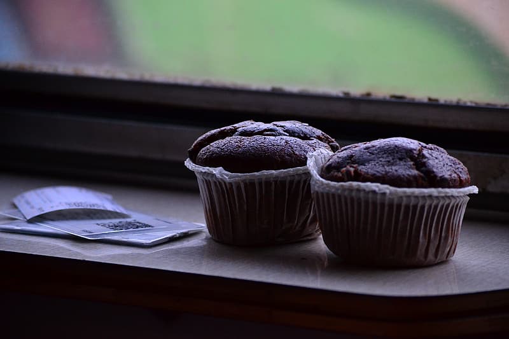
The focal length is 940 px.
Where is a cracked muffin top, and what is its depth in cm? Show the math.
Pixel: (259, 145)
Endpoints: (188, 152), (334, 140)
Apparent span = √((334 - 188)² + (152 - 140)²) = 146 px
True span ≈ 6.6 cm
Depth = focal length × true span / apparent span = 940 × 6.6 / 146 = 42.5 cm
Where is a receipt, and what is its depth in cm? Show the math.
Pixel: (63, 201)
Endpoints: (13, 201), (121, 206)
Apparent span = √((121 - 13)² + (206 - 201)²) = 108 px
True span ≈ 5.6 cm
Depth = focal length × true span / apparent span = 940 × 5.6 / 108 = 48.7 cm
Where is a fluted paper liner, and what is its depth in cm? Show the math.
Pixel: (387, 219)
Endpoints: (316, 205), (459, 233)
Apparent span = √((459 - 316)² + (233 - 205)²) = 146 px
True span ≈ 6.0 cm
Depth = focal length × true span / apparent span = 940 × 6.0 / 146 = 38.6 cm
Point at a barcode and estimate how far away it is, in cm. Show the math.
Pixel: (125, 225)
Endpoints: (97, 224), (153, 226)
Apparent span = √((153 - 97)² + (226 - 224)²) = 56 px
True span ≈ 2.7 cm
Depth = focal length × true span / apparent span = 940 × 2.7 / 56 = 45.3 cm
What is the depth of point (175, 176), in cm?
56.7
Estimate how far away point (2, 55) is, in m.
0.606
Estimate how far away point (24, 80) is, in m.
0.595
